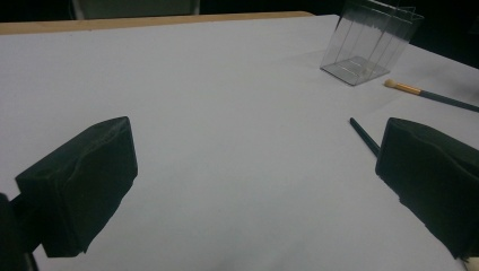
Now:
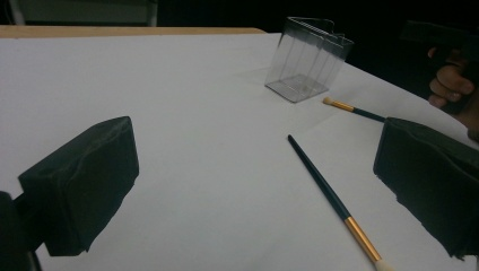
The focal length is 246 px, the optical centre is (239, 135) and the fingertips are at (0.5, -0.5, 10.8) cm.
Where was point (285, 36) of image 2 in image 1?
[344, 16]
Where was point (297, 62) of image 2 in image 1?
[355, 43]
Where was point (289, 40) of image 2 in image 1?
[348, 19]
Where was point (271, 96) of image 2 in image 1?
[327, 79]
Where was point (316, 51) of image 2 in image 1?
[381, 29]
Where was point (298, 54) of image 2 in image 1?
[357, 35]
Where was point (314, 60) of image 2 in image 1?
[378, 39]
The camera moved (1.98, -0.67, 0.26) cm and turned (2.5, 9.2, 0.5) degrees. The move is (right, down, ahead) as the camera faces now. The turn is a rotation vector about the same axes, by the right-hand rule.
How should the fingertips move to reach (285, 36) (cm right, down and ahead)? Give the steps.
Same point in image 1: (344, 16)
Lens distortion: small, but the parallax is too slight for a reliable depth
Depth ≈ 33.3 cm
Right of the camera = (x − centre x) × depth / focal length = (285 − 239) × 33.3 / 246 = 6.2 cm
Down from the camera = (y − centre y) × depth / focal length = (36 − 135) × 33.3 / 246 = -13.4 cm
From the fingertips = (right, down, depth) − fingertips = (6.2, -13.4, 33.3) − (0.5, -0.5, 10.8) = (5.7, -12.9, 22.5) cm
Is that point where the fingertips would close? no
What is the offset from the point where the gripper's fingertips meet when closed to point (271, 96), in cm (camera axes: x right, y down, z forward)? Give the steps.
Same point in image 1: (327, 79)
Lens distortion: small
With the camera's turn undone = (327, 79) rotated by (-2.5, -9.2, -0.5) degrees = (284, 92)
Parallax in x = 284 − 271 = 13 px
Pixels from centre = 284 − 239 = 45 px
Depth = (focal length × move right − pixels from centre × move ahead) / parallax = (246 × 1.98 − 45 × 0.26) / 13 = (487.08 − 11.7) / 13 = 475.38 / 13 = 36.6 cm
Right of the camera = (x − centre x) × depth / focal length = (271 − 239) × 36.6 / 246 = 4.8 cm
Down from the camera = (y − centre y) × depth / focal length = (96 − 135) × 36.6 / 246 = -5.8 cm
From the fingertips = (right, down, depth) − fingertips = (4.8, -5.8, 36.6) − (0.5, -0.5, 10.8) = (4.3, -5.3, 25.8) cm
Is that point where the fingertips would close? no
